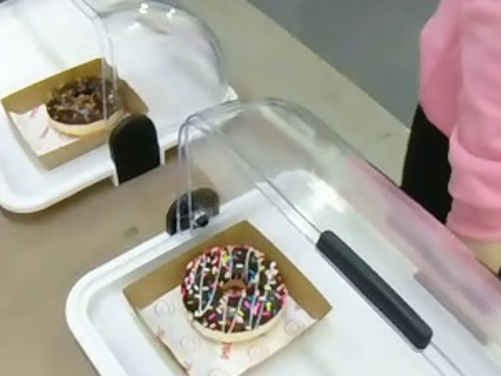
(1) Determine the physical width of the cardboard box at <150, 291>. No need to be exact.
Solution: 140 mm
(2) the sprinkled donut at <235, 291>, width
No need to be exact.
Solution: 88 mm
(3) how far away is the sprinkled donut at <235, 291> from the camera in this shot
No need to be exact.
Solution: 525 mm
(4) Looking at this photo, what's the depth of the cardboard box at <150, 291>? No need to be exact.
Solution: 534 mm
